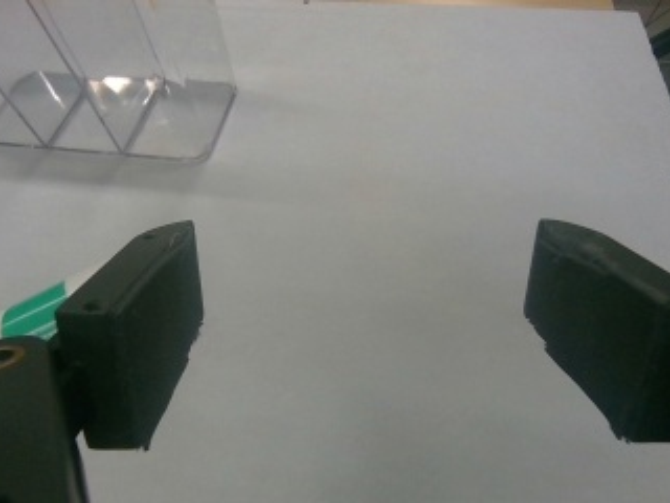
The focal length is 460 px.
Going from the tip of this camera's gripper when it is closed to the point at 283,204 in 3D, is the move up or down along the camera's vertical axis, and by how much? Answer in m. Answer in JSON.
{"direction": "up", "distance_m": 0.027}

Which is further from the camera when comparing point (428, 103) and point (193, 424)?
point (428, 103)

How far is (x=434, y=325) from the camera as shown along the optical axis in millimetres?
170

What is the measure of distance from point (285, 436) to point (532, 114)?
0.621ft

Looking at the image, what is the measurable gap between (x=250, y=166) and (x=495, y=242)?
0.12 m

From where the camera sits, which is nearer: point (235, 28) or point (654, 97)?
point (654, 97)

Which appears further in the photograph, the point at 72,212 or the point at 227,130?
the point at 227,130

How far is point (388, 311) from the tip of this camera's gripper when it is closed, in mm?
65

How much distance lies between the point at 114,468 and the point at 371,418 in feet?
0.28

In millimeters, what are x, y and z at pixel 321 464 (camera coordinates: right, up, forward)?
(-4, -69, 146)

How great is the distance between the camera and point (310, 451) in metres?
0.15

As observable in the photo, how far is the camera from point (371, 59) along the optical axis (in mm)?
254

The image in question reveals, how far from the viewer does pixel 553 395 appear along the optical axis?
15.5 centimetres

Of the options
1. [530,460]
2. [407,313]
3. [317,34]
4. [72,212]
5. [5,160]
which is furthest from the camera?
[317,34]

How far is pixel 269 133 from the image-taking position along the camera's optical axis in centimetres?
22.8

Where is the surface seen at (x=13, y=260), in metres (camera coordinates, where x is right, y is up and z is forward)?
(-0.139, -0.004, 0.194)

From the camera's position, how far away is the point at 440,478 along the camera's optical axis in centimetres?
14.3

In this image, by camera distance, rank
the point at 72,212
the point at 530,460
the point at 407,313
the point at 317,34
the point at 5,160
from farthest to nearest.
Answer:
the point at 317,34 → the point at 5,160 → the point at 72,212 → the point at 407,313 → the point at 530,460

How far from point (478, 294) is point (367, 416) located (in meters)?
0.06

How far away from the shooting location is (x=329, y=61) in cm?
25.5

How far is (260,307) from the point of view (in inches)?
6.97

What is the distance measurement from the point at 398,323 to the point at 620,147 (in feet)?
0.46

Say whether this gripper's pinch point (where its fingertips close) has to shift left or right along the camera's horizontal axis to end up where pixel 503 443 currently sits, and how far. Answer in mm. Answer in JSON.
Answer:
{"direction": "right", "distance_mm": 47}

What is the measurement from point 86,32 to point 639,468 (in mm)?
244

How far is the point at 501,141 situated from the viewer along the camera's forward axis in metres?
0.22

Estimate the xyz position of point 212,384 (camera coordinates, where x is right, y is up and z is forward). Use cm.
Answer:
(-4.4, -4.7, 16.2)

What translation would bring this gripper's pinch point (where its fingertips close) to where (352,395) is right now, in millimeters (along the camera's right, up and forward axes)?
(-2, -43, 45)
